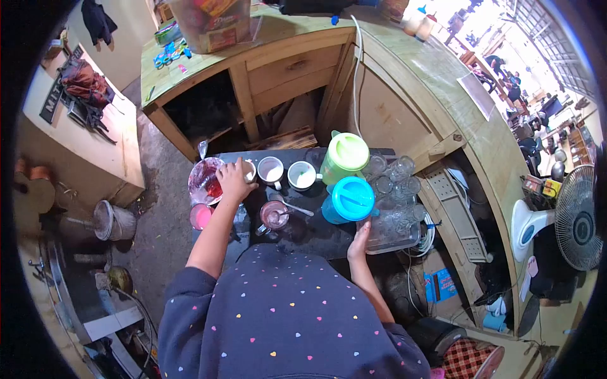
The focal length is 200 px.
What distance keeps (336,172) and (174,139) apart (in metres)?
0.563

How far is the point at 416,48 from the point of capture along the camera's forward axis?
54.3 centimetres

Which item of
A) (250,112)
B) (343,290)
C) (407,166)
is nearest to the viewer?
(343,290)

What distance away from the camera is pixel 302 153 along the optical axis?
2.273ft

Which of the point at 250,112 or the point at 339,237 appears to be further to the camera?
the point at 250,112

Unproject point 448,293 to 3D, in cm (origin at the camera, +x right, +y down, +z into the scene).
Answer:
(99.4, 75.2, 100.4)

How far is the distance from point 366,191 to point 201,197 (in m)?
0.484

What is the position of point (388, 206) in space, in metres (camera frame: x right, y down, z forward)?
(0.283, 0.059, 0.680)

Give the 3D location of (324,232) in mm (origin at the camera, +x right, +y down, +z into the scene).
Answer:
(43, 140, 633)

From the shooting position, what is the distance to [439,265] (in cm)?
107.8

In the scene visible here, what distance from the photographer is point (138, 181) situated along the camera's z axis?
1104mm

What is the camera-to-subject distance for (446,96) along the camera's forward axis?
47.9 cm

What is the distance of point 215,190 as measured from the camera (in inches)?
22.52

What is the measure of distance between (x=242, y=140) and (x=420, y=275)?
4.615 feet

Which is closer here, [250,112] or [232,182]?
[232,182]

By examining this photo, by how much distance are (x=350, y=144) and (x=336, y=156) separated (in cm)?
4.8

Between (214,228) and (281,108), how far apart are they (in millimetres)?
728

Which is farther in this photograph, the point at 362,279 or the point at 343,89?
the point at 343,89

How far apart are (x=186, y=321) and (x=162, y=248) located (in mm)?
1372

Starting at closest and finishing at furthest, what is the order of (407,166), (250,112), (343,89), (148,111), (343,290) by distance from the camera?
(343,290) → (148,111) → (407,166) → (250,112) → (343,89)

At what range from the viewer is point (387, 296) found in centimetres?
134.8

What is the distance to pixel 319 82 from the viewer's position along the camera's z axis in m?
0.817

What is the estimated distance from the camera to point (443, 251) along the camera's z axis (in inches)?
43.07
